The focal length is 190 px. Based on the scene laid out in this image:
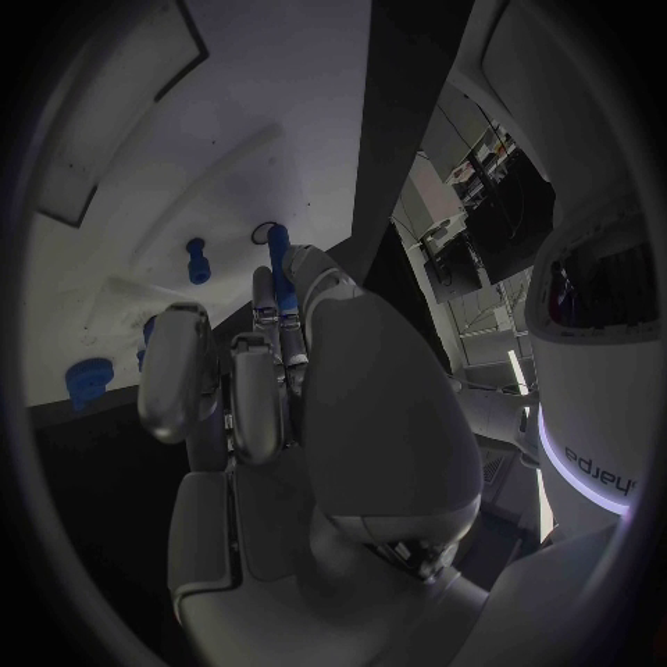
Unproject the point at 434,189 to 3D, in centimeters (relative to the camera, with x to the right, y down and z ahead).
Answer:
(81.2, -88.6, 114.7)

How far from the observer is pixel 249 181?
8.5 cm

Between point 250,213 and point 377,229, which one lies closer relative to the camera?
point 250,213

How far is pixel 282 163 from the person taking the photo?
88mm

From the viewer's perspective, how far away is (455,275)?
1.21m

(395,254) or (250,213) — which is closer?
(250,213)

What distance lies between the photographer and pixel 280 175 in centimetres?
9.5

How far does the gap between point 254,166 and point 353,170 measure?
0.08 m

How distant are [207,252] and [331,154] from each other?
0.10 metres

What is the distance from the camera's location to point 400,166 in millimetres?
147

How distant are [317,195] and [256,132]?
72 millimetres

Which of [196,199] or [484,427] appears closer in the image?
[196,199]

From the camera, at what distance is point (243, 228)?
11.3 centimetres

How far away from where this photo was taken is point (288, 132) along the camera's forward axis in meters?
0.07

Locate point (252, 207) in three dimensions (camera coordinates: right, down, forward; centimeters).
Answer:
(-4.9, -6.3, 10.2)

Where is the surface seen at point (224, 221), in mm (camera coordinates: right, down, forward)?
(-64, -55, 97)

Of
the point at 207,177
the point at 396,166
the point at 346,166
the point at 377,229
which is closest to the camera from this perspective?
the point at 207,177

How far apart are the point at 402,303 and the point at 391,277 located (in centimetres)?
16.7

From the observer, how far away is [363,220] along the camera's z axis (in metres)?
0.21

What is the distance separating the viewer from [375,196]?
6.94 inches

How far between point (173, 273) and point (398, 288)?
4.275 feet

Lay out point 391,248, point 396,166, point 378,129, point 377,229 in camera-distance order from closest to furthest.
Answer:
1. point 378,129
2. point 396,166
3. point 377,229
4. point 391,248

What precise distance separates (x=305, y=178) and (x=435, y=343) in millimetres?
1326
